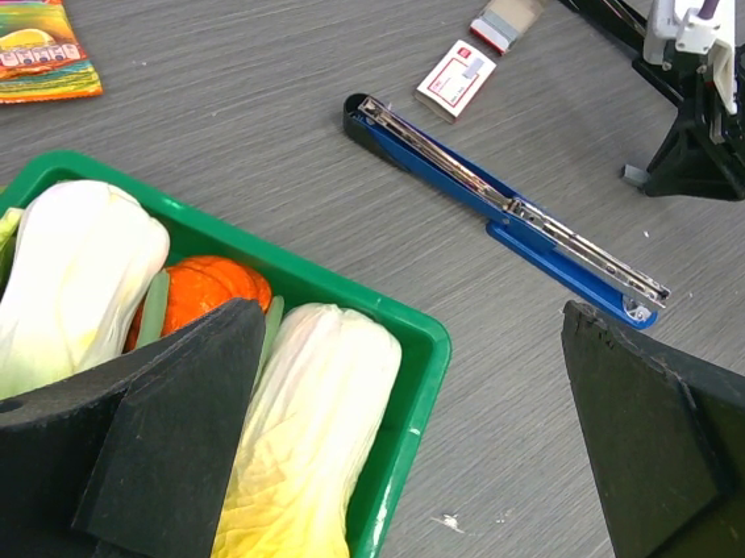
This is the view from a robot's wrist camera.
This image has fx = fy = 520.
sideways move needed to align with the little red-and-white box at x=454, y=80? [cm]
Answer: My estimate is 3.2 centimeters right.
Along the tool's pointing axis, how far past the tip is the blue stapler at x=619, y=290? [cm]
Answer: 14.3 centimeters.
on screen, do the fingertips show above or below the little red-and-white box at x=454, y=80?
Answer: In the picture, the fingertips are below the little red-and-white box at x=454, y=80.
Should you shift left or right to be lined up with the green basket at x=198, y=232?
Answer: Pretty sure it's left.
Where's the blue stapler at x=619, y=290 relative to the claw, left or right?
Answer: The blue stapler at x=619, y=290? right.
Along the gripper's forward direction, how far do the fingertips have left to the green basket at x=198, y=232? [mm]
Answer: 103 millimeters or so.
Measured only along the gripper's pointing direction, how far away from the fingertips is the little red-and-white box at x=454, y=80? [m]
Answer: 0.289 meters in the pointing direction.
